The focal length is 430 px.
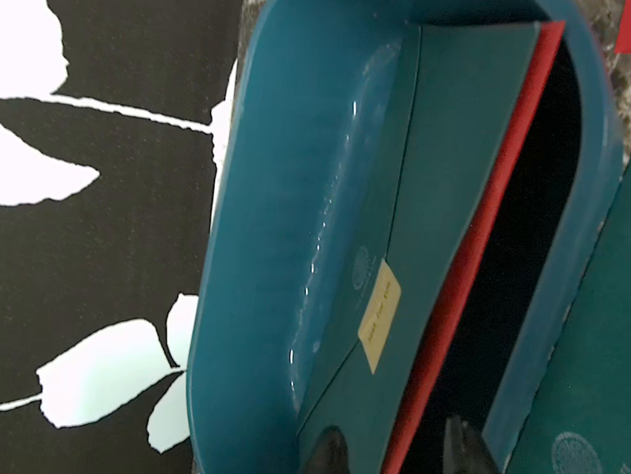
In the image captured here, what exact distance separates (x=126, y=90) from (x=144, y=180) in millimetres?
66

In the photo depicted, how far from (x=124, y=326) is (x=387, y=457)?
311 millimetres

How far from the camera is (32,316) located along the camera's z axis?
1.156 ft

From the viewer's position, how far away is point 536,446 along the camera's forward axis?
0.166 meters

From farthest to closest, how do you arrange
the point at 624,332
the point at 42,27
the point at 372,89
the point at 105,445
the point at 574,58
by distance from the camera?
the point at 105,445 → the point at 42,27 → the point at 372,89 → the point at 624,332 → the point at 574,58

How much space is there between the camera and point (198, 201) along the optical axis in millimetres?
400

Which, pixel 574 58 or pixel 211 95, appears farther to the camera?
pixel 211 95

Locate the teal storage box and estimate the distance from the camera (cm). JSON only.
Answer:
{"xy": [249, 201], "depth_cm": 22.7}

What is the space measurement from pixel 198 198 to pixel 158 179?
0.120 feet

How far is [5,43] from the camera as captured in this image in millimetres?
299

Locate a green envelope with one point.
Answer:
[448, 173]

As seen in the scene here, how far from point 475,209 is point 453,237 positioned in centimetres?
1.1

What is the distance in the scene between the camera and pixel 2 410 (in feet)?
1.177

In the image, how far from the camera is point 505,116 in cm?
10.0

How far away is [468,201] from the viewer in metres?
0.112

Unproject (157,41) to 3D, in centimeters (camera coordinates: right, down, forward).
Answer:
(-11.8, -14.1, 34.6)

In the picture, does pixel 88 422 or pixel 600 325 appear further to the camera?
pixel 88 422

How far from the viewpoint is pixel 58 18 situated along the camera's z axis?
309 millimetres

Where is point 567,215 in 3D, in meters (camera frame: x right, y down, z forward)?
(0.060, -0.004, 0.092)

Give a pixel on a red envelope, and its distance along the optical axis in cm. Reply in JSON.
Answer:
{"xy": [482, 226], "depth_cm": 10.7}
